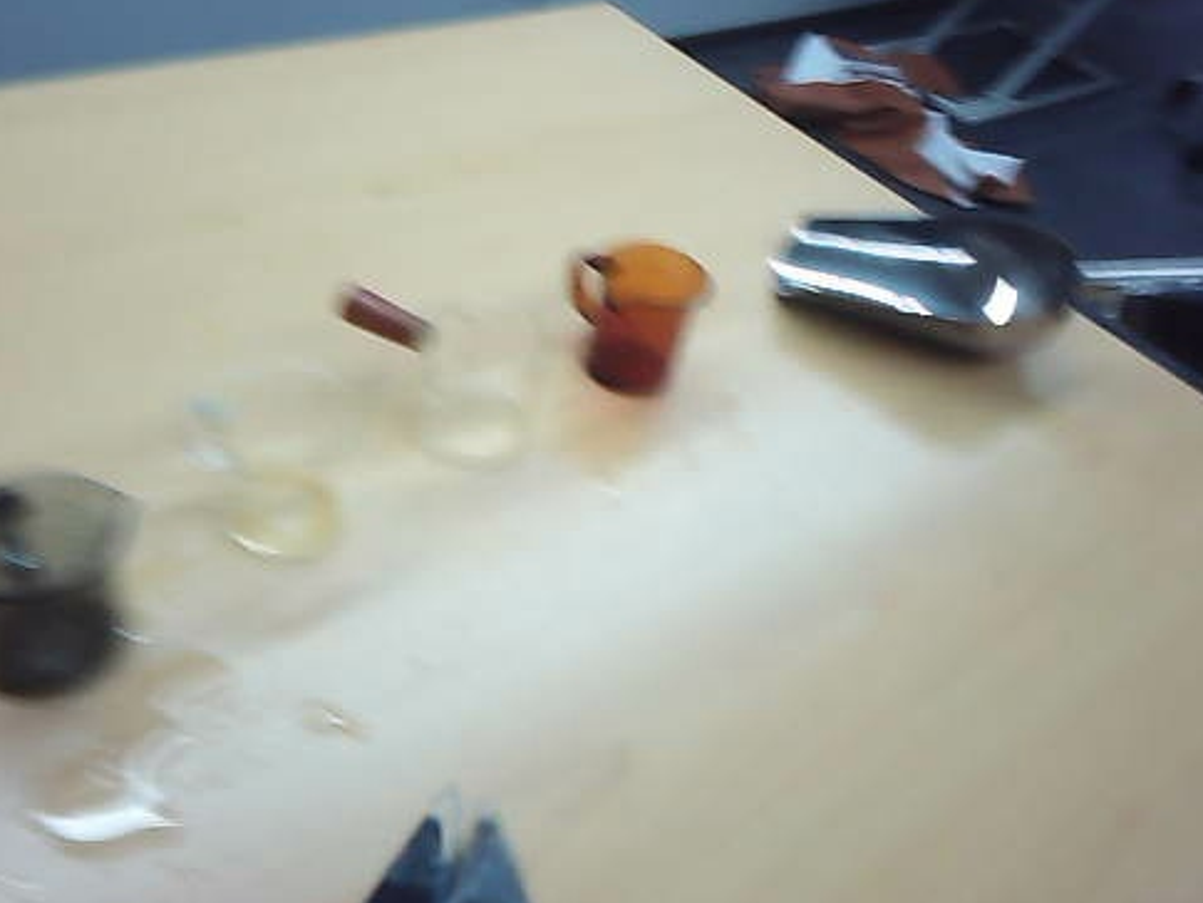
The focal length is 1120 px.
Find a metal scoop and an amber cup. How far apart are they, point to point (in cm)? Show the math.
Metal scoop: pixel (941, 281), depth ≈ 66.8 cm
Amber cup: pixel (641, 313), depth ≈ 55.5 cm
Gap across the image ≈ 18.8 cm
Depth gap = 66.8 - 55.5 = 11.3 cm
Straight-line distance = √(gap across the image² + depth gap²) = √(18.8² + 11.3²) = 21.9 cm
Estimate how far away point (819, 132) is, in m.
2.732
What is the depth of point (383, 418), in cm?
54.6
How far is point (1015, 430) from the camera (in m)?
0.626
